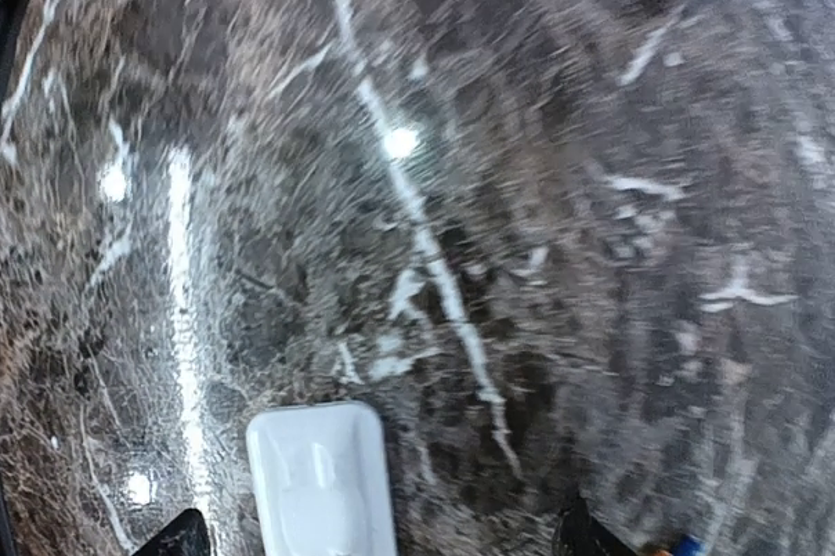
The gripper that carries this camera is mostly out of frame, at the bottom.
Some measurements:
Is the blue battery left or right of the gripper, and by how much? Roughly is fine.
right: 14 centimeters
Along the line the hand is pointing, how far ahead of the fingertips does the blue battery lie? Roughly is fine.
4 centimeters
